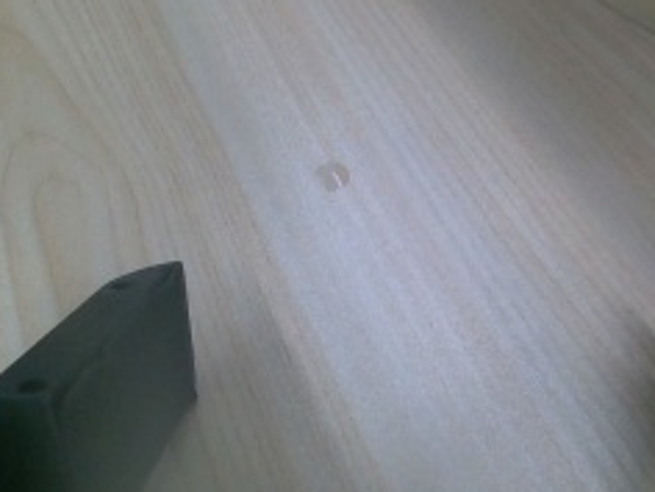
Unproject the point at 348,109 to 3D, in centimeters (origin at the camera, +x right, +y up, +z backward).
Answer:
(0.5, 3.0, -13.4)

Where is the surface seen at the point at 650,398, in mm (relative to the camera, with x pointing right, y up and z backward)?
(55, -26, -97)

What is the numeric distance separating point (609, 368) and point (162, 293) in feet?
0.243

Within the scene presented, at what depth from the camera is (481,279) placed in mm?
110

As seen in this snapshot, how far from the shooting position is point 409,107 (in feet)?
0.436

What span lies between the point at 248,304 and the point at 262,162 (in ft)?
0.106

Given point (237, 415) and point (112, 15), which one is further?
point (112, 15)

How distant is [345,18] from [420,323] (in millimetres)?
82

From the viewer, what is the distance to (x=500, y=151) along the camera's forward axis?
12.5 centimetres

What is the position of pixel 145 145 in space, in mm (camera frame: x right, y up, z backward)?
(-38, 21, -133)

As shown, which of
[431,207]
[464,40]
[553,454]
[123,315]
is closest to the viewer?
[123,315]

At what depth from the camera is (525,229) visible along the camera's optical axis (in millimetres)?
115

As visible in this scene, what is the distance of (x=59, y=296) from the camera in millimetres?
116

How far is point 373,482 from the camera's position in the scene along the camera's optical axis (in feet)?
0.309

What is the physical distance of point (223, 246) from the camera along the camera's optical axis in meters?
0.118

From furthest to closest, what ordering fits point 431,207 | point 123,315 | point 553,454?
point 431,207 → point 553,454 → point 123,315

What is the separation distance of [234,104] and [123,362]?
0.079 m

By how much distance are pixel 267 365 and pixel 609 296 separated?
2.48 inches

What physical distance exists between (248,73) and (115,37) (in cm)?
3.6

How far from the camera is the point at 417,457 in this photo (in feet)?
0.313

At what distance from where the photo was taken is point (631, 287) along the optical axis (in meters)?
0.107

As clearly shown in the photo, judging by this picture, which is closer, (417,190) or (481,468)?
(481,468)

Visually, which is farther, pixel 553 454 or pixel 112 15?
pixel 112 15
